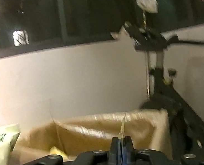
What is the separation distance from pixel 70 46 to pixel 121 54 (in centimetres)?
42.0

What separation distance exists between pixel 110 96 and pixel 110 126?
1128mm

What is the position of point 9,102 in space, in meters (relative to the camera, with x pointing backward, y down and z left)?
(-1.247, 0.127, 0.603)

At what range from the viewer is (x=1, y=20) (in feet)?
4.524

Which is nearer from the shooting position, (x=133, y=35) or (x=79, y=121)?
(x=79, y=121)

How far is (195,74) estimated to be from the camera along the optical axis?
1.373 meters

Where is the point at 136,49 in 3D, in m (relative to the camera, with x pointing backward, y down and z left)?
(-1.150, -0.188, -0.192)

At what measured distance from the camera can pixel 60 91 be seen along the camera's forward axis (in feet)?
4.645

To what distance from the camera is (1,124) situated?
3.993 feet

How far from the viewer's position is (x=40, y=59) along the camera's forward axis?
1.364 meters

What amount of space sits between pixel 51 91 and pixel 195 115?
93.8cm

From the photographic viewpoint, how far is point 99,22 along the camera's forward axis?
5.666 feet

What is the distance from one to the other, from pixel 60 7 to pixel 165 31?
900 mm

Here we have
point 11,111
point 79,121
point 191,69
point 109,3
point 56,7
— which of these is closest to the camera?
point 79,121

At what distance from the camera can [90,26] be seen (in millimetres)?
1689

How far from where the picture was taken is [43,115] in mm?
1352

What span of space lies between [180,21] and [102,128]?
4.689 feet

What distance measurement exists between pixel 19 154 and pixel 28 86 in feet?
3.502

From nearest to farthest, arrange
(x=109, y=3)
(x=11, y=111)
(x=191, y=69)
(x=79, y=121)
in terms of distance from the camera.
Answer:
(x=79, y=121)
(x=11, y=111)
(x=191, y=69)
(x=109, y=3)

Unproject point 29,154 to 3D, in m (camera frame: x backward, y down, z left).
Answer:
(-0.307, 0.114, 0.119)

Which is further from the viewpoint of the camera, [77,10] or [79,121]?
[77,10]

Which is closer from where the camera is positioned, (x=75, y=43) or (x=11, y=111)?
(x=11, y=111)

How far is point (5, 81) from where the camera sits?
4.082 ft
